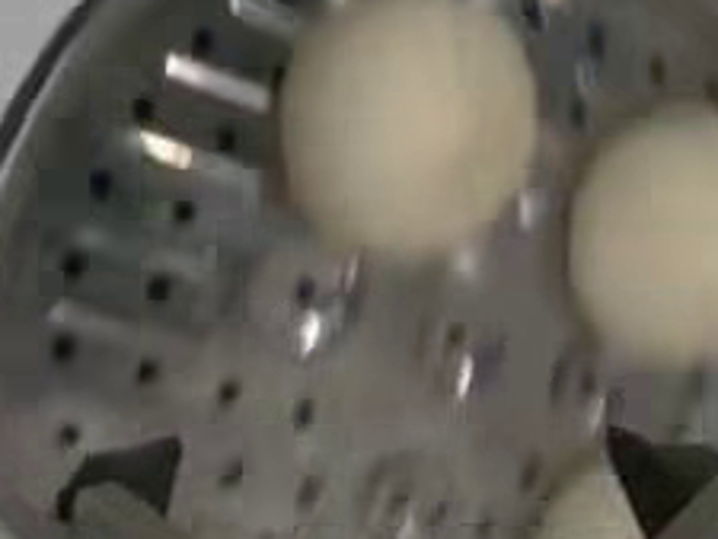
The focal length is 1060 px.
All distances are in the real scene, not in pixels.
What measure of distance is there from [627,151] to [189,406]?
15.4 cm

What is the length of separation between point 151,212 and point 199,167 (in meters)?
0.02

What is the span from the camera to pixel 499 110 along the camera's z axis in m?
0.28

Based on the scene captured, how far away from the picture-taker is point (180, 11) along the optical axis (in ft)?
0.94

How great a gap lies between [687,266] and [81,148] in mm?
177

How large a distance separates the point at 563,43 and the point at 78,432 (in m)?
0.19

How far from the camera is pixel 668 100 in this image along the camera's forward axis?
1.127 feet

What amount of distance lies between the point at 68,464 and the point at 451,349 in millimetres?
119

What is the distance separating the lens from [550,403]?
347 millimetres

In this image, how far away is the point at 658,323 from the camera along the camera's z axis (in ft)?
1.05

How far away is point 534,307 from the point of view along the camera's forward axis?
0.34m

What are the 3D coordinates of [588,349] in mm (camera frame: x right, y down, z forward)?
(76, 26, 349)

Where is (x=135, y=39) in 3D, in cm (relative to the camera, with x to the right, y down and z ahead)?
(-6.1, -6.3, 28.3)

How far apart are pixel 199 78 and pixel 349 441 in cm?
11.9

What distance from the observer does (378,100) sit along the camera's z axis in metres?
0.27

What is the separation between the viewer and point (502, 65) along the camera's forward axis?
0.28m

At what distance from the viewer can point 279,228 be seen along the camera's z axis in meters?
0.31

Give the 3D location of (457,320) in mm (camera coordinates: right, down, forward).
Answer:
(31, 16, 331)
